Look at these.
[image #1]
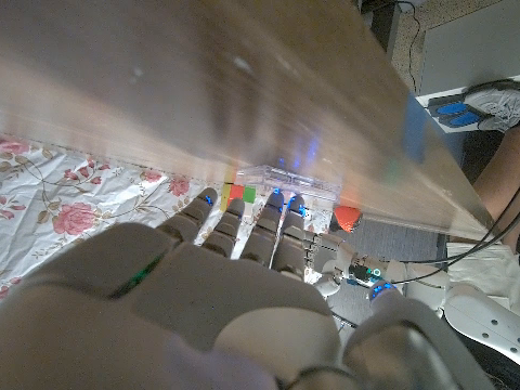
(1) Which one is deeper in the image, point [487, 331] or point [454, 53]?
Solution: Point [454, 53].
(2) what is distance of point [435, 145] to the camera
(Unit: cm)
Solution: About 11.4 cm.
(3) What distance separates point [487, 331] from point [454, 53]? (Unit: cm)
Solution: About 106.5 cm.
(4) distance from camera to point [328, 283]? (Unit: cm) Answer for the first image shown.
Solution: About 53.9 cm.
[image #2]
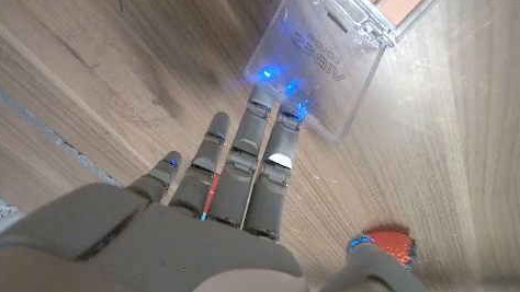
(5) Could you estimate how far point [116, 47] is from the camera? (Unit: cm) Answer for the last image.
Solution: About 19.4 cm.
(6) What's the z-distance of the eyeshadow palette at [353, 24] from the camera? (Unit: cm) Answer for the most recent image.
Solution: About 15.8 cm.
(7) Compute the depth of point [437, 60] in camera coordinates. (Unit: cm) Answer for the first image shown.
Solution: About 102.7 cm.
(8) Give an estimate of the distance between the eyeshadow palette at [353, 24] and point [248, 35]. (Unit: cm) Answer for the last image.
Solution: About 6.8 cm.
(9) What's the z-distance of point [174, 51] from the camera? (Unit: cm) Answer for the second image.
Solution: About 19.0 cm.
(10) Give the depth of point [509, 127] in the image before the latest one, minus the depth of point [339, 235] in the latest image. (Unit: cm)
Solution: 68.4 cm.
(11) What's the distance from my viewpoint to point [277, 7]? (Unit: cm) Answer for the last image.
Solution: About 16.3 cm.
